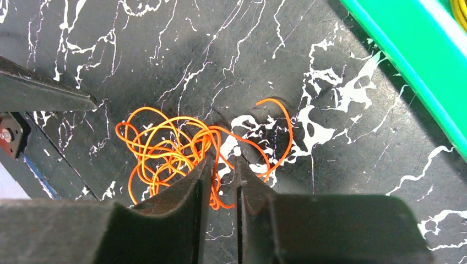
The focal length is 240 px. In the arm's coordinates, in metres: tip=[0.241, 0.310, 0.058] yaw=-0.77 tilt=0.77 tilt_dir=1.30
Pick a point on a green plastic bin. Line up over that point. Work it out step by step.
Green plastic bin: pixel (412, 27)
Going straight down, the gripper lands at: (246, 146)
Offset right in the image ≈ 0.090 m
Offset up in the image ≈ 0.071 m
Image right, in the arm's axes = (cos(yaw), sin(yaw)) = (cos(-0.77), sin(-0.77)) = (0.718, -0.696)
Image up, in the arm's axes = (-sin(yaw), cos(yaw)) = (0.696, 0.718)
Move = offset right * image right + offset up * image up = 0.090 * (0.718, -0.696) + 0.071 * (0.696, 0.718) = (0.114, -0.012) m
Goal = tip + move = (0.241, 0.310) + (0.114, -0.012) = (0.355, 0.298) m
Distance to move = sqrt(0.114^2 + (-0.012)^2) = 0.115 m
Already lined up (within 0.02 m)? 0.115 >= 0.02, so no
